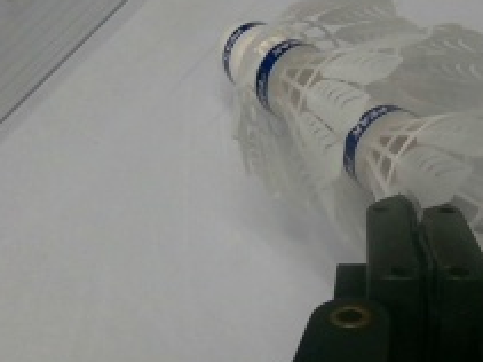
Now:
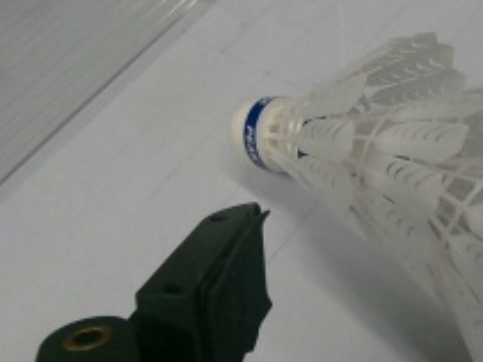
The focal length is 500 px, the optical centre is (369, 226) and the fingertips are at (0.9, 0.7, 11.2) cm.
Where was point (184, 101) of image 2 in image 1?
[201, 8]
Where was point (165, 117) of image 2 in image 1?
[184, 23]
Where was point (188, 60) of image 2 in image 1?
out of view
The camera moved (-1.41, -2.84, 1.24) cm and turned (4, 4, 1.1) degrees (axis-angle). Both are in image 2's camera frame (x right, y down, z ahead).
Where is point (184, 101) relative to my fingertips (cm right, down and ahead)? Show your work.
In image 1: (201, 8)
Lens distortion: small
With the camera's turn undone = (201, 8) rotated by (-4, -4, -1.1) degrees = (163, 47)
Shift in y = 47 − 101 = -54 px
Pixels from centre = 47 − 226 = -179 px
Depth = (focal length × move down − pixels from centre × move ahead) / shift = (500 × (-2.84) − (-179) × 1.24) / (-54) = (-1420 − (-221.96)) / (-54) = -1198.04 / (-54) = 22.2 cm
Right of the camera = (x − centre x) × depth / focal length = (184 − 369) × 22.2 / 500 = -8.2 cm
Down from the camera = (y − centre y) × depth / focal length = (101 − 226) × 22.2 / 500 = -5.5 cm
From the fingertips = (right, down, depth) − fingertips = (-8.2, -5.5, 22.2) − (0.9, 0.7, 11.2) = (-9.1, -6.2, 11.0) cm
Between the fingers? no
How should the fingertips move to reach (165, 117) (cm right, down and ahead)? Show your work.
In image 1: (184, 23)
Lens distortion: small
With the camera's turn undone = (184, 23) rotated by (-4, -4, -1.1) degrees = (145, 61)
Shift in y = 61 − 117 = -56 px
Pixels from centre = 61 − 226 = -165 px
Depth = (focal length × move down − pixels from centre × move ahead) / shift = (500 × (-2.84) − (-165) × 1.24) / (-56) = (-1420 − (-204.6)) / (-56) = -1215.4 / (-56) = 21.7 cm
Right of the camera = (x − centre x) × depth / focal length = (165 − 369) × 21.7 / 500 = -8.9 cm
Down from the camera = (y − centre y) × depth / focal length = (117 − 226) × 21.7 / 500 = -4.7 cm
From the fingertips = (right, down, depth) − fingertips = (-8.9, -4.7, 21.7) − (0.9, 0.7, 11.2) = (-9.8, -5.4, 10.5) cm
Between the fingers? no
